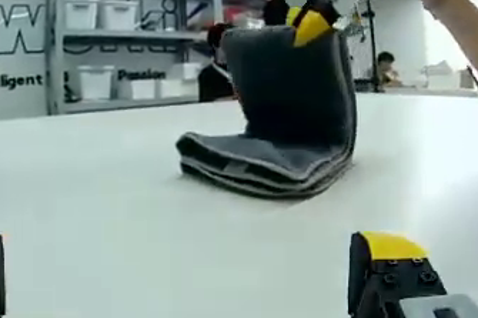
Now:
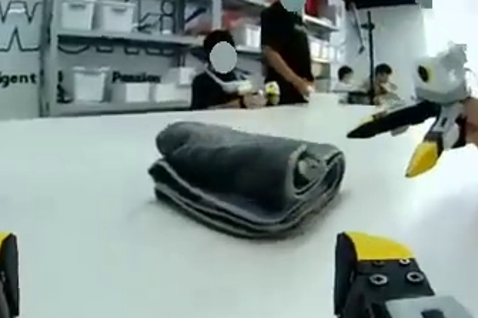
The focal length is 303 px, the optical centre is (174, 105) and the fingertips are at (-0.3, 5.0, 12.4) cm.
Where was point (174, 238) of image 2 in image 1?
[184, 223]
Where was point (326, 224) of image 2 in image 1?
[339, 198]
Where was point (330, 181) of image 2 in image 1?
[343, 160]
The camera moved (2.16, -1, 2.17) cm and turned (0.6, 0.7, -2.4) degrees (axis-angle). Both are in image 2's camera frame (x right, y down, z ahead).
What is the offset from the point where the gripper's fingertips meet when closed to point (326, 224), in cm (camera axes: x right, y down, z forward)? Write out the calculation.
In image 1: (339, 198)
Lens distortion: too large to triangulate
Depth ≈ 25.5 cm
Right of the camera ≈ 14.9 cm
Down from the camera ≈ 11.7 cm
Offset = (right, down, depth) − fingertips = (14.9, 11.7, 25.5) − (-0.3, 5.0, 12.4) = (15.2, 6.7, 13.1) cm
Would the fingertips close on that exact spot? no
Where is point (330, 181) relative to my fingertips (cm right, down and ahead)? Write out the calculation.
In image 1: (343, 160)
Lens distortion: too large to triangulate
Depth ≈ 30.2 cm
Right of the camera ≈ 17.6 cm
Down from the camera ≈ 8.6 cm
Offset = (right, down, depth) − fingertips = (17.6, 8.6, 30.2) − (-0.3, 5.0, 12.4) = (17.9, 3.6, 17.8) cm
Would the fingertips close on that exact spot? no
